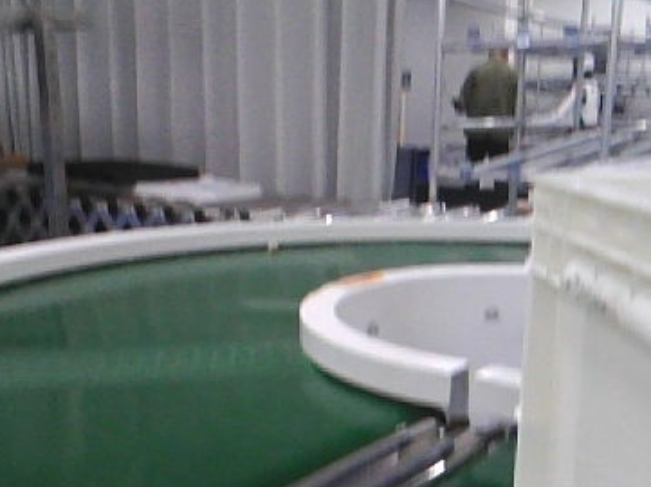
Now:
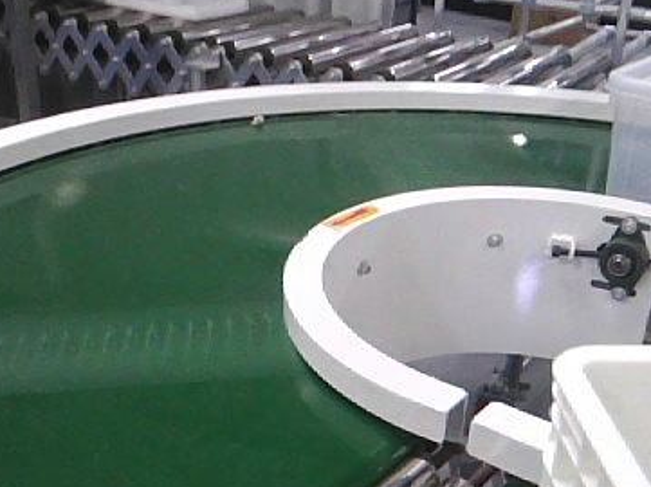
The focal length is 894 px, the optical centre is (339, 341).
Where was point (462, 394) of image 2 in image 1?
[465, 361]
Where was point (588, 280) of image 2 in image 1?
hidden
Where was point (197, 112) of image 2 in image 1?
[216, 239]
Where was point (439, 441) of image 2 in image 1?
[444, 407]
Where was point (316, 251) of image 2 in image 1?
[328, 296]
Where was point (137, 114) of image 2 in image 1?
[164, 238]
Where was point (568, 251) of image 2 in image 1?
hidden
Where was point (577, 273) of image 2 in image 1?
hidden
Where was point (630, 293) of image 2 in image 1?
hidden
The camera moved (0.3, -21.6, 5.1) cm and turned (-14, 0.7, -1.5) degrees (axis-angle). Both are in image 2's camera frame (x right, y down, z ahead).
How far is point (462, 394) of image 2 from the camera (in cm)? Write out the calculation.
Match in image 1: (465, 361)
Lens distortion: small
With the camera's turn undone = (465, 361) rotated by (14, -0.7, 1.5) degrees = (459, 143)
Disparity in y = 143 − 394 = -251 px
Pixels from centre = 143 − 341 = -198 px
Depth = (focal length × move down − pixels from centre × move ahead) / disparity = (894 × (-21.6) − (-198) × 5.1) / (-251) = (-19310.4 − (-1009.8)) / (-251) = -18300.6 / (-251) = 72.9 cm
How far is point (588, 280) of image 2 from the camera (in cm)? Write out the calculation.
Match in image 1: hidden, so can't triangulate
Depth ≈ 121.0 cm
